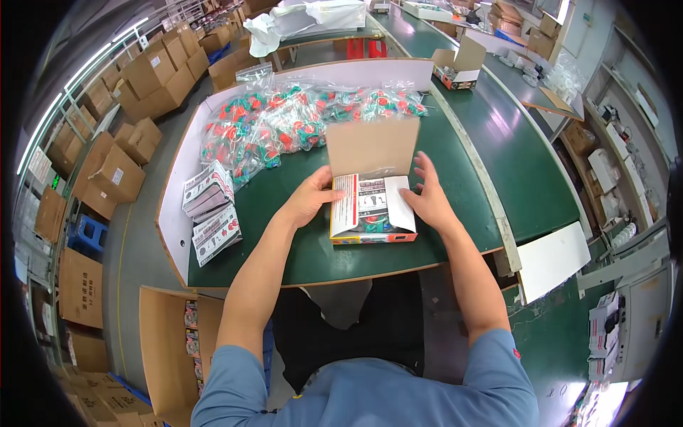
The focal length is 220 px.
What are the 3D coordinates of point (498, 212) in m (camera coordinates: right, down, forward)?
(0.371, -0.001, 0.457)

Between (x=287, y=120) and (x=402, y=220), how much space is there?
415 mm

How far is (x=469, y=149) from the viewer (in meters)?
0.544

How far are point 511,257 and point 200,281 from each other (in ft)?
2.521

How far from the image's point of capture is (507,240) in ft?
1.400

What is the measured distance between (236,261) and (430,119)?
0.693 metres

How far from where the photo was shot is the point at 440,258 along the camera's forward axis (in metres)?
0.437

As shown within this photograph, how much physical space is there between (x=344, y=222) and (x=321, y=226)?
90mm

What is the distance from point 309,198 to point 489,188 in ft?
1.471

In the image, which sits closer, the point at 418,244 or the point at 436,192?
the point at 436,192

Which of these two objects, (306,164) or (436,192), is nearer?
(436,192)

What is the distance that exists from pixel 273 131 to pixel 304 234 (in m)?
0.310

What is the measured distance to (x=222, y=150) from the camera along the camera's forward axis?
1.738 feet

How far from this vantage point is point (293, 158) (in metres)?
0.577

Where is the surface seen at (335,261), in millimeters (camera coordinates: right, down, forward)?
(-30, 100, 441)

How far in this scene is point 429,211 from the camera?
1.251ft

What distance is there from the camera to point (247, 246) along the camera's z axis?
0.494m

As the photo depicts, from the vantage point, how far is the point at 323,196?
41.9 cm

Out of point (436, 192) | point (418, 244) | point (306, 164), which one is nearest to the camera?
point (436, 192)

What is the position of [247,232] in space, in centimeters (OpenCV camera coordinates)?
(-25.0, 4.9, 49.5)

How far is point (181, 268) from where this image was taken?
41.7 cm

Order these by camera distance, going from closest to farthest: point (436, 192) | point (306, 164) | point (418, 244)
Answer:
point (436, 192) → point (418, 244) → point (306, 164)
